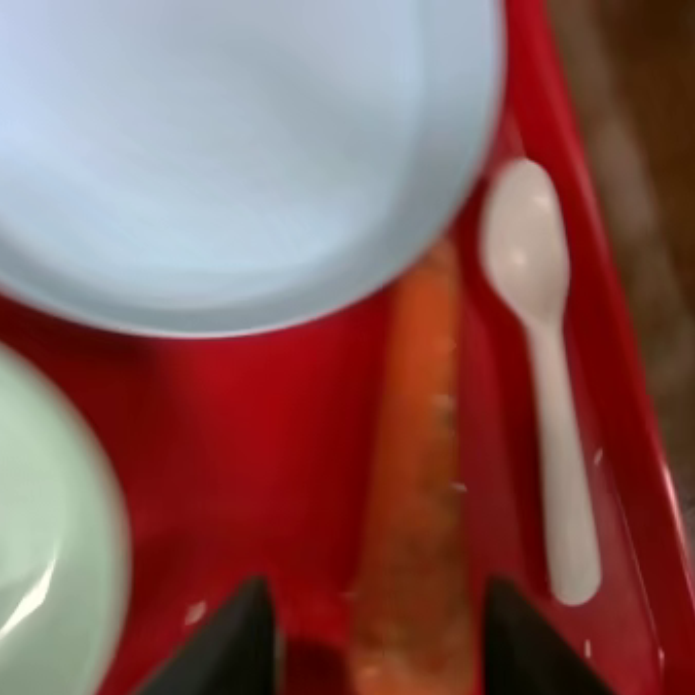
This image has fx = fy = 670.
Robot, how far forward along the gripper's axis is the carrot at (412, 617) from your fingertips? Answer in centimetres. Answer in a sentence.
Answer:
Moving straight along its axis, the tool tip reaches the level of the carrot at (412, 617) after 7.1 centimetres.
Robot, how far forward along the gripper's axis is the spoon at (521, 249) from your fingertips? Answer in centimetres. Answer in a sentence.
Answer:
Moving straight along its axis, the tool tip reaches the level of the spoon at (521, 249) after 15.7 centimetres.
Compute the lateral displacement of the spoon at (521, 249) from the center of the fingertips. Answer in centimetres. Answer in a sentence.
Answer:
The TCP must translate sideways to align with the spoon at (521, 249), by 4.8 centimetres to the right.
